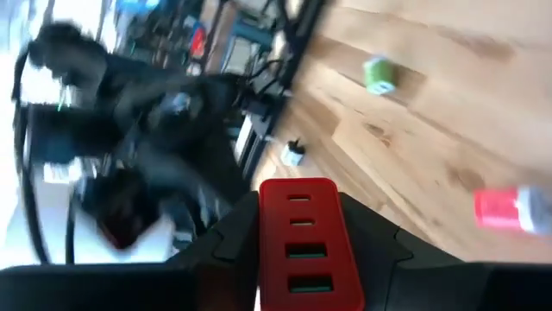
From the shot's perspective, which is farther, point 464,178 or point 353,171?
point 353,171

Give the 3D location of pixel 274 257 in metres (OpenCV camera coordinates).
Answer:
(-0.001, 0.027, 0.077)

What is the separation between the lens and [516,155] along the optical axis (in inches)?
8.63

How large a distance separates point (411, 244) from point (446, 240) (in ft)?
0.77

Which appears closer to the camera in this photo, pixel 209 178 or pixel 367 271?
pixel 367 271

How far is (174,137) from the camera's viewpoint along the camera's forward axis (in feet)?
0.57

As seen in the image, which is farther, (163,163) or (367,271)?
(163,163)

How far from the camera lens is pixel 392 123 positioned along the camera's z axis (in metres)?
0.34

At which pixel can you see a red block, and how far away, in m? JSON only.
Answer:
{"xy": [297, 246], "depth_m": 0.080}

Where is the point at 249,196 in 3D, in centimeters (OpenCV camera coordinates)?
(-1.0, 1.3, 9.7)

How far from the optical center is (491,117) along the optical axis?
24.0cm

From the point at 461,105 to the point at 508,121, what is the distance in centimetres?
4.5

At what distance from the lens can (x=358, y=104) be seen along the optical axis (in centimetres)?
40.1

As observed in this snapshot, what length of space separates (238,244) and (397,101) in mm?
326

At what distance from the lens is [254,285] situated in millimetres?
80

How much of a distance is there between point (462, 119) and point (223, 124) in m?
0.22

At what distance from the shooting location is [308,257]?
77 millimetres

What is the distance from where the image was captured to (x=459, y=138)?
262mm
